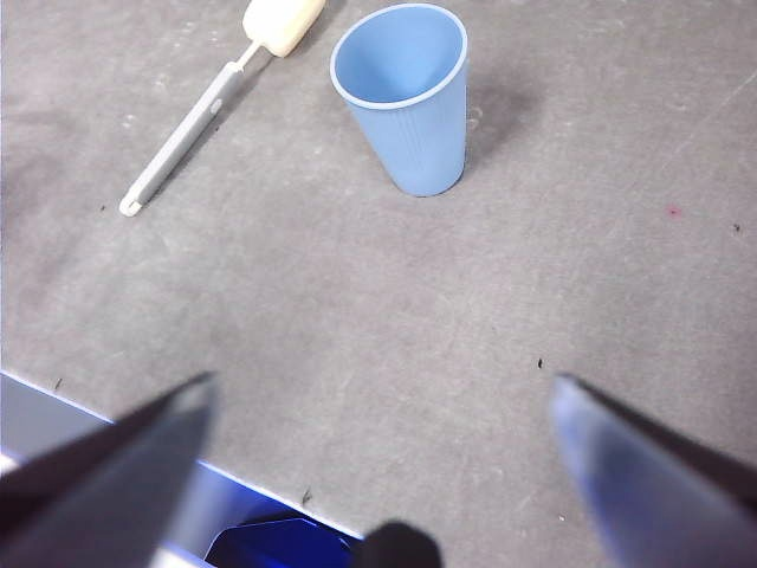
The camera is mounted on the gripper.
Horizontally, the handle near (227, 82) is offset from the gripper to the left.
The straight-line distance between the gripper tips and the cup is 0.286 metres.
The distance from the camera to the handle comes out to 0.484 metres.
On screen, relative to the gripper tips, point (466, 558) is lower.
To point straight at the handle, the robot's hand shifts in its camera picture up.
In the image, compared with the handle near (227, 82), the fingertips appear lower.
